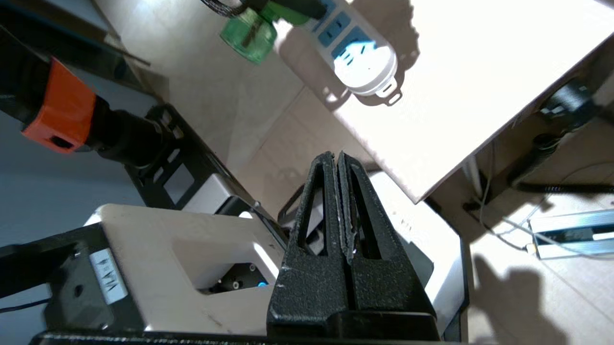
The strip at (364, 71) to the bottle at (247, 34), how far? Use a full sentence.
The bottle at (247, 34) lies at a distance from the strip at (364, 71) of about 4.4 inches.
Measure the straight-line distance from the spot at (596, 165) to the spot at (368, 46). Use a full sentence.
A string stretched from the spot at (596, 165) to the spot at (368, 46) would measure 39.5 inches.
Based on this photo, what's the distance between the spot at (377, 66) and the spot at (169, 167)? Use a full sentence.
From the spot at (377, 66) to the spot at (169, 167) it is 16.3 inches.
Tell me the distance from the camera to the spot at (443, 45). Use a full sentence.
The estimated depth of the spot at (443, 45) from the camera is 12.2 inches.
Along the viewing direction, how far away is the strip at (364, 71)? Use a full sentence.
The strip at (364, 71) lies at roughly 11.3 inches from the camera.
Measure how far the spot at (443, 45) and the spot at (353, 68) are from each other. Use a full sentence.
A string stretched from the spot at (443, 45) to the spot at (353, 68) would measure 3.9 inches.
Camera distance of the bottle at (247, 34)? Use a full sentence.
The range from the camera to the bottle at (247, 34) is 10.8 inches.
